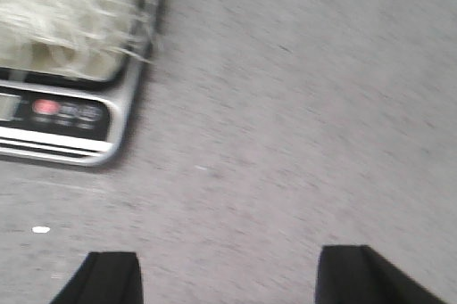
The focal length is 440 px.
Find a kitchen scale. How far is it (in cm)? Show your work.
Pixel: (54, 118)
Endpoints: (40, 68), (40, 159)
Apparent size = 159 − 68 = 91 px
Actual size ≈ 6.5 cm
Distance = focal length × actual size / apparent size = 440 × 6.5 / 91 = 31.4 cm
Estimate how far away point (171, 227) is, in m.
0.29
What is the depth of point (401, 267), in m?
0.29
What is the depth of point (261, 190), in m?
0.31
